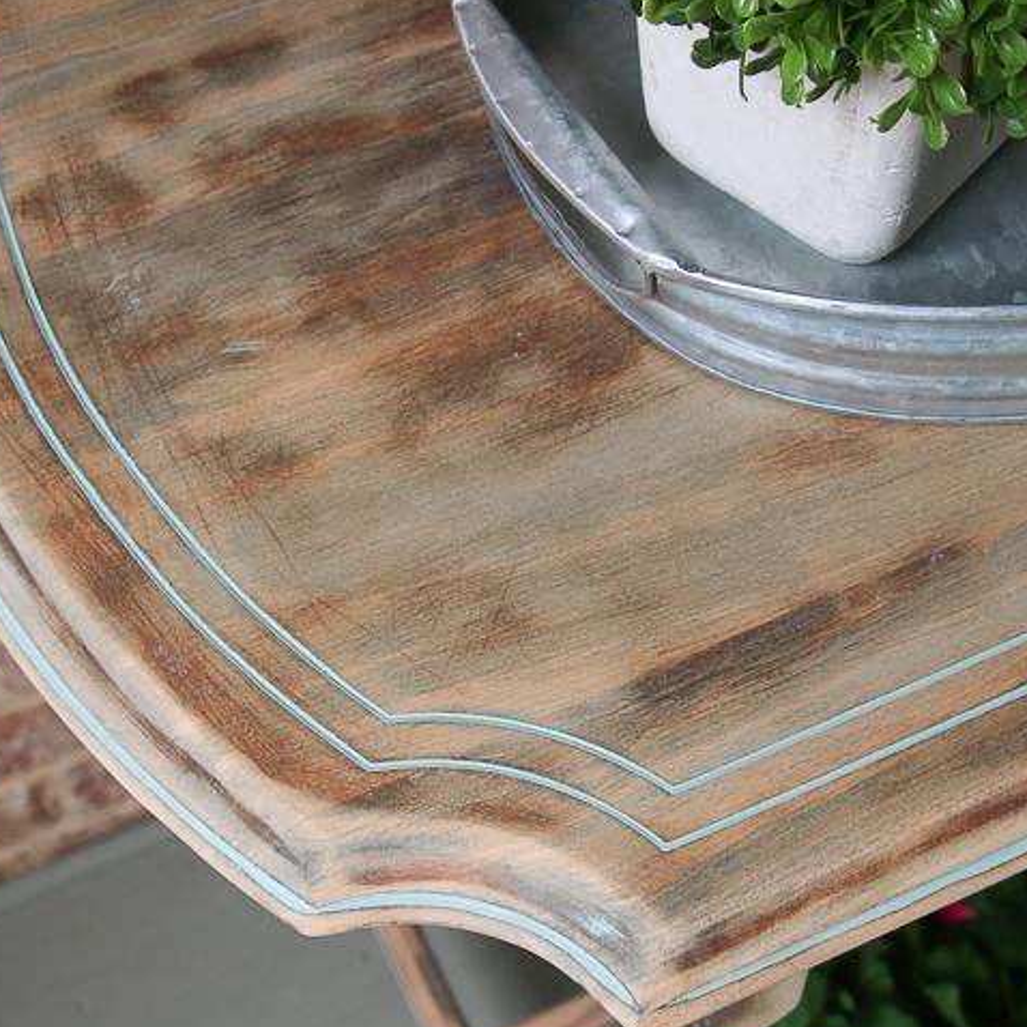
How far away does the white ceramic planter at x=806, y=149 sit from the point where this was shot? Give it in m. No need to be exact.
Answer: 0.99 metres
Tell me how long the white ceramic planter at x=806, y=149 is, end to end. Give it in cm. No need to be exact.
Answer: 14 centimetres
